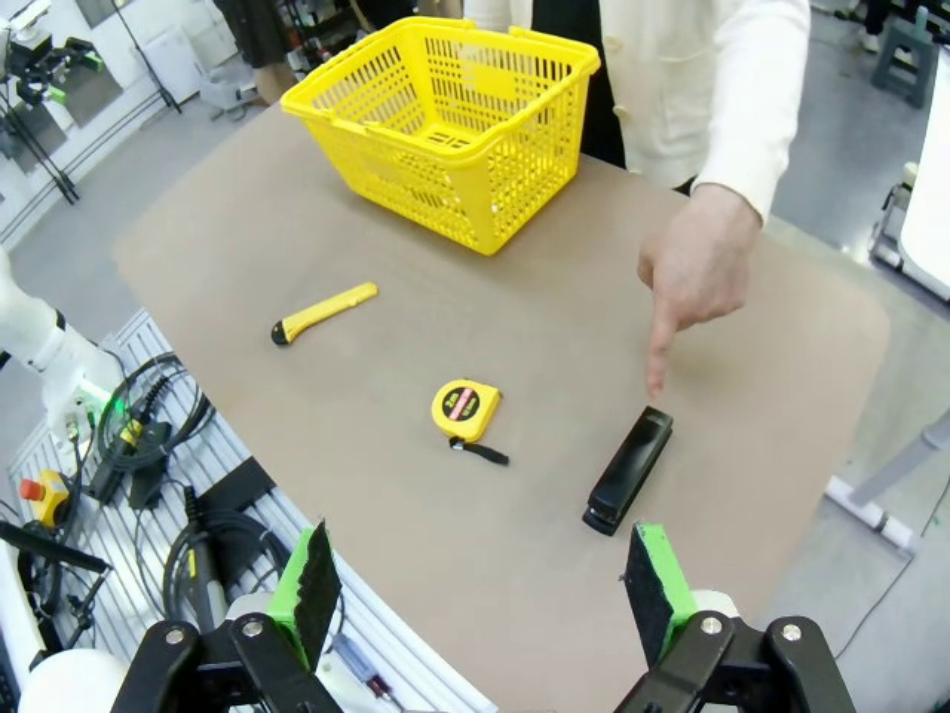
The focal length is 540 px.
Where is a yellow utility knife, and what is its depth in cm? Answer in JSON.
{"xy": [322, 312], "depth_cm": 64.7}
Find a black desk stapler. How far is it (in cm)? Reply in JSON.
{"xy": [631, 470], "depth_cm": 44.2}
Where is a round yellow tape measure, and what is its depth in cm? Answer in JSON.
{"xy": [463, 412], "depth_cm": 52.6}
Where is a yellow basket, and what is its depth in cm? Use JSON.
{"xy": [447, 122], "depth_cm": 79.5}
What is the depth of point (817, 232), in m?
1.680
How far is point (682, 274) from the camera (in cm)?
39.0
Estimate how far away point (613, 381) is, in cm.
53.3
